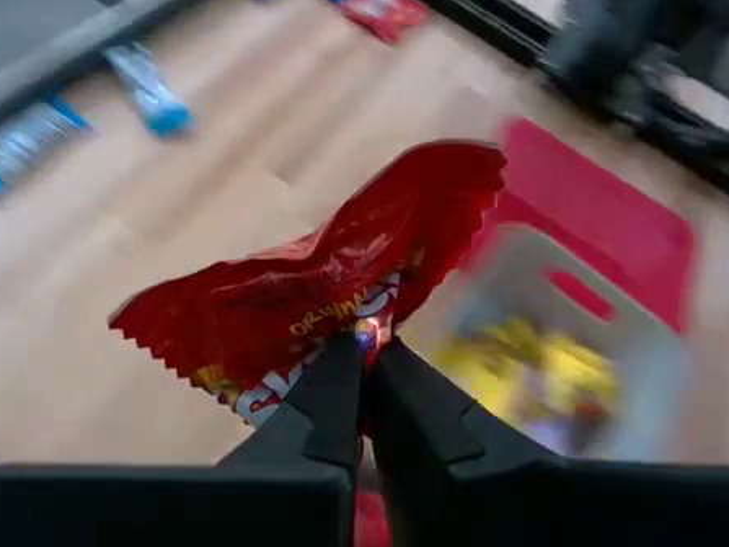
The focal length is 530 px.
**Question:** depth of the red candy packet at 315,291
(A) 0.11 m
(B) 0.07 m
(C) 0.17 m
**Answer:** A

**Question:** Guess how far point 199,399 is from the lens.
(A) 0.19 m
(B) 0.32 m
(C) 0.06 m
(D) 0.11 m
**Answer:** B

**Question:** Would you say point 64,95 or point 282,90 is farther from the camera?
(A) point 282,90
(B) point 64,95
**Answer:** A

